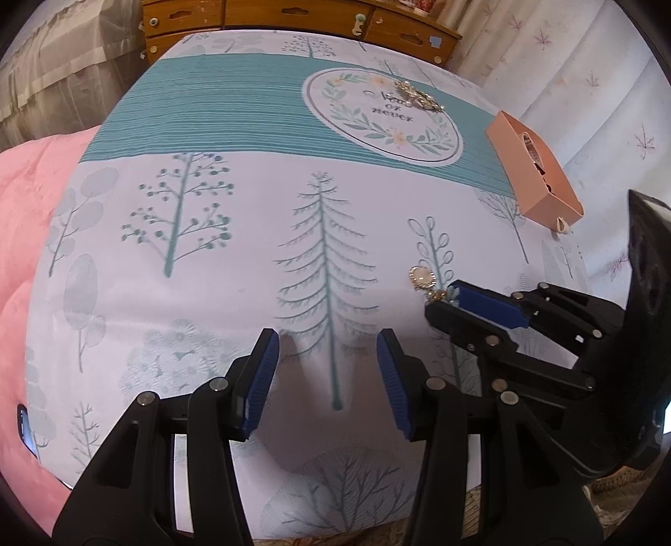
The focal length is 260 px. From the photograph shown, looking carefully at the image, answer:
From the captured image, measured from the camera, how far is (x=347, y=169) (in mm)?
198

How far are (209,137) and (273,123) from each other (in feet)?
0.19

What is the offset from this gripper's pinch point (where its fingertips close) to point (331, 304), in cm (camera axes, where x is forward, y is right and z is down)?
(2.1, 0.2, -1.1)

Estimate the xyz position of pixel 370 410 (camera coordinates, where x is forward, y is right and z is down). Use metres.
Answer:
(0.131, 0.024, 0.085)

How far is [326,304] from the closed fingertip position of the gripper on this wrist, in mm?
23

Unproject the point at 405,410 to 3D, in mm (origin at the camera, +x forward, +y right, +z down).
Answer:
(67, 23, 44)

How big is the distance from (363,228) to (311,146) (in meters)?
0.09

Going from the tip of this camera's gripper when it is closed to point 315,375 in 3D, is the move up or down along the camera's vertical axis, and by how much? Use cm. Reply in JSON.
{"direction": "down", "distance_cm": 2.7}

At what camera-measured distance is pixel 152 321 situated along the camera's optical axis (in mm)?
123

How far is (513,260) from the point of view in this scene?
8.09 inches

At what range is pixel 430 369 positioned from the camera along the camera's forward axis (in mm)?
148

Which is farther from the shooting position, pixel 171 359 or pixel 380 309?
pixel 380 309

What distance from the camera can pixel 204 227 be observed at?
0.15m

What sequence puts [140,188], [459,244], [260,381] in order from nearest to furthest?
1. [260,381]
2. [140,188]
3. [459,244]

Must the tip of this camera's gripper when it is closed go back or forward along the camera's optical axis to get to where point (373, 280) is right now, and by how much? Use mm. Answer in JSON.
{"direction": "forward", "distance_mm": 33}

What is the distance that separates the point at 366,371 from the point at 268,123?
214 mm

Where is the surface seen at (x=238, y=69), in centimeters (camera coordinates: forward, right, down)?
(24.0, -11.4, -24.4)

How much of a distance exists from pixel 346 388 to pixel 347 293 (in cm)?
5.7

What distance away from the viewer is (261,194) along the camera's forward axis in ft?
0.56

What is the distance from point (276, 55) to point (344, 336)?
37.2 centimetres

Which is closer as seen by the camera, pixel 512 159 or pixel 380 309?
pixel 380 309

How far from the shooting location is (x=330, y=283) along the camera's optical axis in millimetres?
157

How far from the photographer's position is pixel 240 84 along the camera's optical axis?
225 millimetres

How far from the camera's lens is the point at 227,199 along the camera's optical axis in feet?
0.54

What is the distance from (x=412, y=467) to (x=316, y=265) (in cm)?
14.7

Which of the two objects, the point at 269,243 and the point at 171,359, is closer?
the point at 171,359

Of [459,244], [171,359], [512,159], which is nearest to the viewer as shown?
[171,359]
